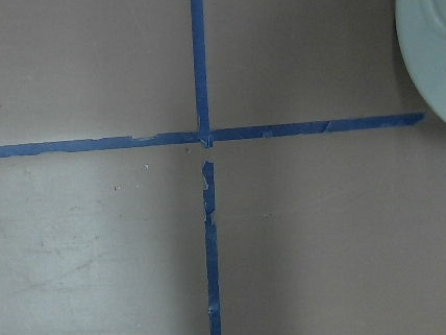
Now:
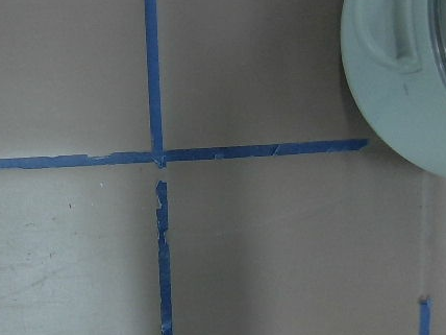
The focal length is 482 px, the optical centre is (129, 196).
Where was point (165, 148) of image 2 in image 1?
[211, 128]
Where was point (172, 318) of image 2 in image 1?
[219, 300]
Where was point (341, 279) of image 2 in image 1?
[393, 258]
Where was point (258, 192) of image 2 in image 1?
[308, 171]
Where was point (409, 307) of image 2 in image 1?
out of view
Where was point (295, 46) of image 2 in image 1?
[346, 18]
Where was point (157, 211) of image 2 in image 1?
[204, 192]
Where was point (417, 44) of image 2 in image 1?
out of view
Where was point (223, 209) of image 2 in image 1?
[271, 189]
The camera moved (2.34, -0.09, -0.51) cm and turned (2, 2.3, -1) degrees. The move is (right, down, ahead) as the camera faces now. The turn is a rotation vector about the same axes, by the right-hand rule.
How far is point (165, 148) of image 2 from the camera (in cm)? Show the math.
Match in image 1: (211, 128)
Lens distortion: small
Without the rotation = (211, 128) rotated by (-2, -2.3, 1) degrees = (192, 147)
Disparity in x = 192 - 165 = 27 px
Pixels from centre = 192 - 129 = 63 px
Depth = (focal length * move right - pixels from centre * move ahead) / disparity = (482 * 2.34 - 63 * (-0.51)) / 27 = (1127.88 - (-32.13)) / 27 = 1160.01 / 27 = 43.0 cm
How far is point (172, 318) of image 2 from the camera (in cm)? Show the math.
Match in image 1: (219, 300)
Lens distortion: small
Without the rotation = (219, 300) rotated by (-2, -2.3, 1) degrees = (198, 318)
Disparity in x = 198 - 172 = 26 px
Pixels from centre = 198 - 129 = 69 px
Depth = (focal length * move right - pixels from centre * move ahead) / disparity = (482 * 2.34 - 69 * (-0.51)) / 26 = (1127.88 - (-35.19)) / 26 = 1163.07 / 26 = 44.7 cm
